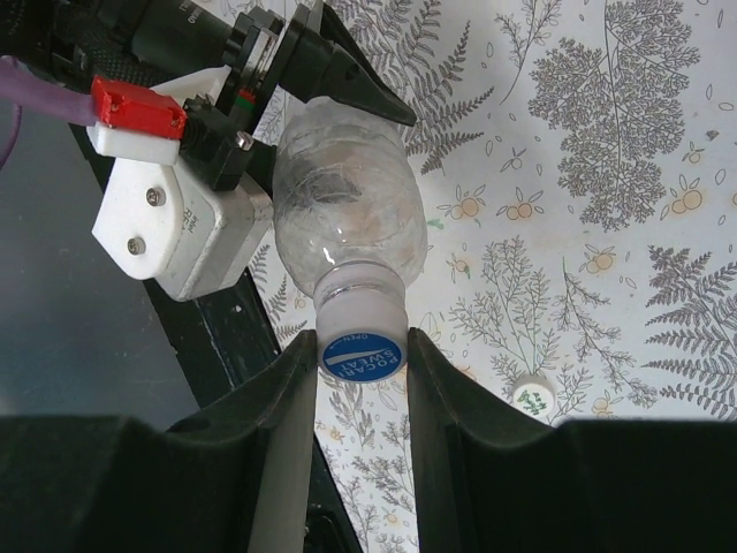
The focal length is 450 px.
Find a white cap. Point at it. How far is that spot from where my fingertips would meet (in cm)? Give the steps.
Where the fingertips would meet: at (364, 339), depth ~ 14.9 cm
White cap: at (359, 296), depth ~ 14.1 cm
Forward = object depth - fingertip depth = 14.1 - 14.9 = -0.8 cm
Right of the fingertips ~ -0.1 cm
Down from the fingertips ~ -1.4 cm
Total distance = sqrt(forward**2 + right**2 + down**2) = sqrt((-0.8)**2 + (-0.1)**2 + (-1.4)**2) = 1.6 cm
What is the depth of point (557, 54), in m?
0.272
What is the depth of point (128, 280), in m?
0.452
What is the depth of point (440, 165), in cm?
31.5
